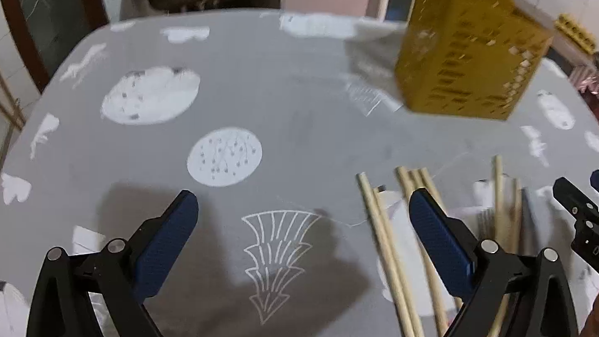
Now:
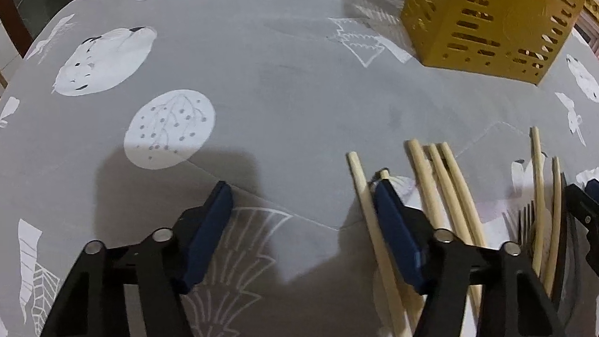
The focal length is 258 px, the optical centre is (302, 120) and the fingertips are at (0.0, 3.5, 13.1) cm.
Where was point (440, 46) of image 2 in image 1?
[423, 97]
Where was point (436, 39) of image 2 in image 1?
[420, 92]
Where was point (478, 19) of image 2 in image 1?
[453, 76]
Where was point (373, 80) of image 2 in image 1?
[373, 125]
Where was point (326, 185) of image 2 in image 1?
[342, 196]
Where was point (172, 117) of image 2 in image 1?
[228, 149]
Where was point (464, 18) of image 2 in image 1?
[442, 76]
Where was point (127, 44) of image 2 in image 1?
[174, 84]
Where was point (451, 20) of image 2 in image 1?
[432, 78]
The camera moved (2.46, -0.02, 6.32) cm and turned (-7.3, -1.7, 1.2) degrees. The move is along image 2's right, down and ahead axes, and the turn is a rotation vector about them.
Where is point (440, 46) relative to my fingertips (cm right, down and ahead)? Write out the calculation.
In image 1: (423, 97)
Lens distortion: too large to triangulate
Depth ~ 16.4 cm
Right of the camera ~ 10.2 cm
Down from the camera ~ -5.4 cm
From the fingertips = (right, down, depth) - fingertips = (10.2, -5.4, 16.4) - (0.0, 3.5, 13.1) = (10.2, -8.9, 3.3) cm
Would closing now pinch that exact spot? no
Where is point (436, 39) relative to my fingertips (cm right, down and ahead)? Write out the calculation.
In image 1: (420, 92)
Lens distortion: too large to triangulate
Depth ~ 16.0 cm
Right of the camera ~ 9.7 cm
Down from the camera ~ -5.8 cm
From the fingertips = (right, down, depth) - fingertips = (9.7, -5.8, 16.0) - (0.0, 3.5, 13.1) = (9.7, -9.3, 2.9) cm
Would closing now pinch that exact spot? no
